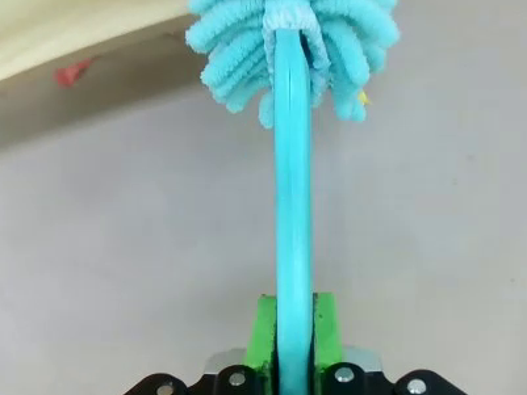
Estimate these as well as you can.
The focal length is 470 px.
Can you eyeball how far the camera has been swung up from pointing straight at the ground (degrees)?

2

